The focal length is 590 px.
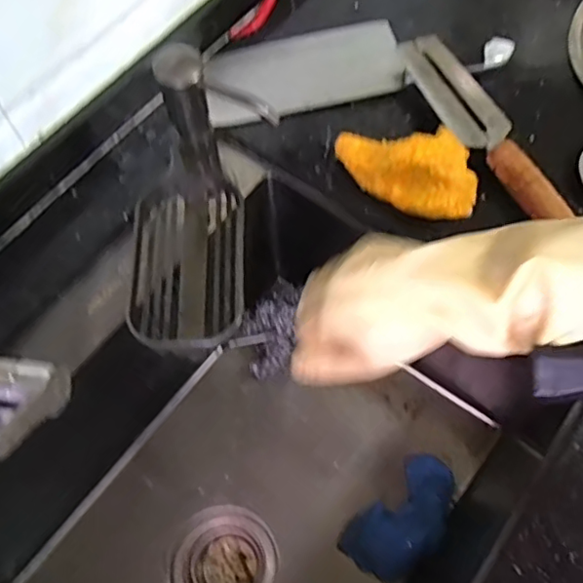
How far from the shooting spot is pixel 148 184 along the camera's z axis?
621 mm

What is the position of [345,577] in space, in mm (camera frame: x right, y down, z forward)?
(56, 298, 618)

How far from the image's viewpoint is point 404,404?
683 millimetres

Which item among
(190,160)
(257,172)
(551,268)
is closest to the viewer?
(551,268)

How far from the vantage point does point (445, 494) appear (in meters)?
0.637

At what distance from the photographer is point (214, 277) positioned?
49.3 centimetres

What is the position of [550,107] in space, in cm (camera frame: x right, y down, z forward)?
(26.3, -18.7, 60.1)

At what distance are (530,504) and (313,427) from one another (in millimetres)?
290

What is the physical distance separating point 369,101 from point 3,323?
411mm

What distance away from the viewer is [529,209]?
0.525 m

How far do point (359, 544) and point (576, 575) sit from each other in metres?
0.255

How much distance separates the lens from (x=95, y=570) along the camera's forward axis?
0.662 metres

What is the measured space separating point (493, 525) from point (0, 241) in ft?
1.901

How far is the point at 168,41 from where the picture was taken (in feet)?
2.017

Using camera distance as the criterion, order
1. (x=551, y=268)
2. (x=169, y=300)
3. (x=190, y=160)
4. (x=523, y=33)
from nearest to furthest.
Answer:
(x=551, y=268)
(x=169, y=300)
(x=190, y=160)
(x=523, y=33)

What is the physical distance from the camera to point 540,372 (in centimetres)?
34.2

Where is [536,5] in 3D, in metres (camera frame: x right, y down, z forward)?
(0.283, -0.330, 0.682)

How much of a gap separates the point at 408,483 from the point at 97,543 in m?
0.360

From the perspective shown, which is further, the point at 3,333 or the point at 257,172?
the point at 257,172

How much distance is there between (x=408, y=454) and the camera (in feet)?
2.178

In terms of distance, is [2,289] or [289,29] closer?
[2,289]

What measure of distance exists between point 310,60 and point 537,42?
0.254m

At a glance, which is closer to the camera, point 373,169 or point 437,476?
point 373,169
